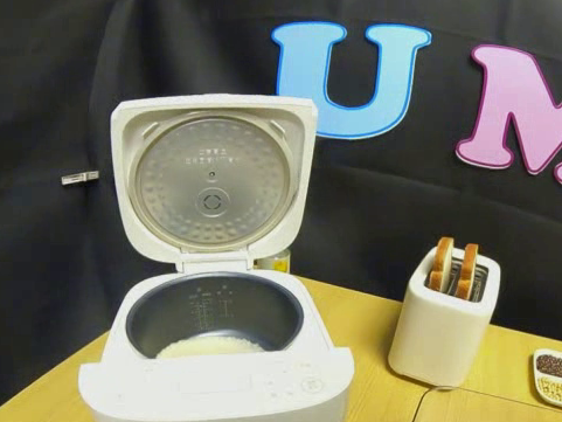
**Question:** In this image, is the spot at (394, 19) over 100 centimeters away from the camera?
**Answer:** no

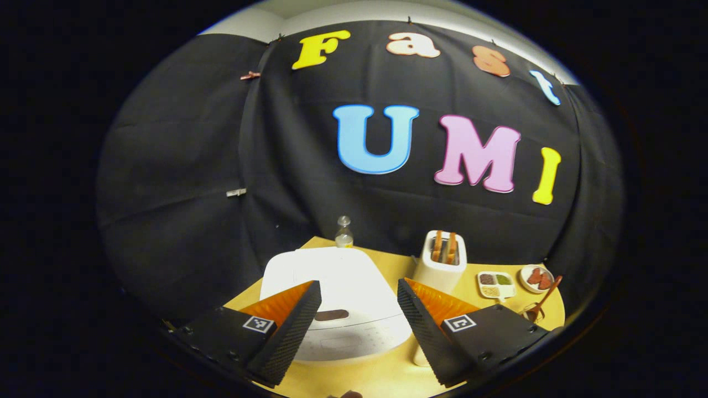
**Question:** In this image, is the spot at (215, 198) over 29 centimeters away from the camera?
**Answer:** yes

